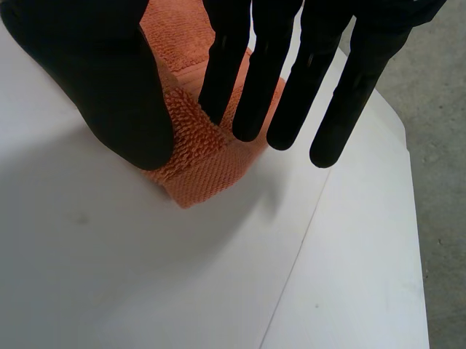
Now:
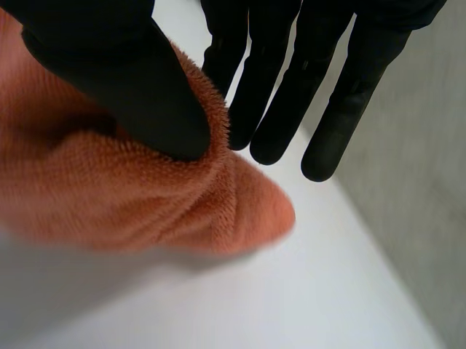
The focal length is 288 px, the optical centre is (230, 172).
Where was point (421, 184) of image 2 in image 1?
out of view
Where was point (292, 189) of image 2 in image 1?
out of view
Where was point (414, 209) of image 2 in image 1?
out of view
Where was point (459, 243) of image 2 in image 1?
out of view
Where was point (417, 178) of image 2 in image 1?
out of view
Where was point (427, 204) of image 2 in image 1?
out of view
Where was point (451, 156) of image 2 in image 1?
out of view
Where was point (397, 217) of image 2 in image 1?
out of view
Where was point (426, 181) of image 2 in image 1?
out of view
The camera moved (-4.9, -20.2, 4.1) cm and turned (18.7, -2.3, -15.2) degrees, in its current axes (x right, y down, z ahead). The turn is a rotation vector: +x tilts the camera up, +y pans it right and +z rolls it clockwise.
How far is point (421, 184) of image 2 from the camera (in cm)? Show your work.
In image 1: out of view, so can't triangulate
Depth by eye ≈ 55.4 cm
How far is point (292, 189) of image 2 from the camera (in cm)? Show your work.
In image 1: out of view, so can't triangulate
Depth by eye ≈ 42.6 cm
